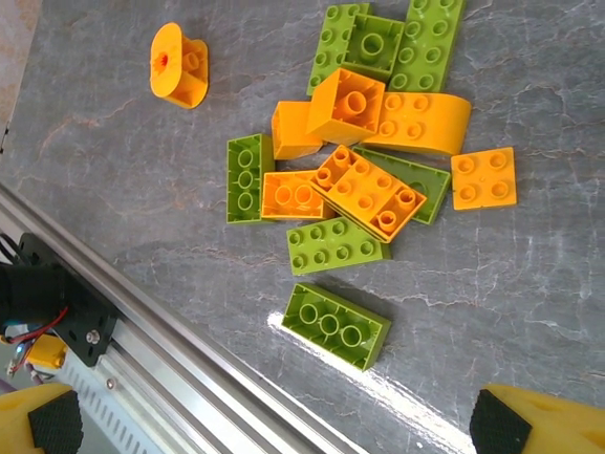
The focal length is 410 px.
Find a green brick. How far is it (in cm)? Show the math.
Location: (345, 329)
Edges: (289, 304), (381, 347)
Span in the image = √((381 - 289)² + (347 - 304)²) = 102 px
Real span ≈ 6.6 cm
Depth = focal length · real span / span in the image = 410 · 6.6 / 102 = 26.5 cm
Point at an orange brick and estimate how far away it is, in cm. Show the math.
Location: (345, 109)
Edges: (312, 100), (380, 114)
Span in the image = √((380 - 312)² + (114 - 100)²) = 69 px
Real span ≈ 4.5 cm
Depth = focal length · real span / span in the image = 410 · 4.5 / 69 = 26.7 cm
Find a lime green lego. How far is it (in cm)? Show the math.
Location: (250, 154)
Edges: (250, 223), (251, 137)
Span in the image = √((251 - 250)² + (223 - 137)²) = 86 px
Real span ≈ 6.3 cm
Depth = focal length · real span / span in the image = 410 · 6.3 / 86 = 30.0 cm
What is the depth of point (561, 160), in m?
0.216
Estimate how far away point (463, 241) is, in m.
0.239
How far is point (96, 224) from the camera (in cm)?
43.3
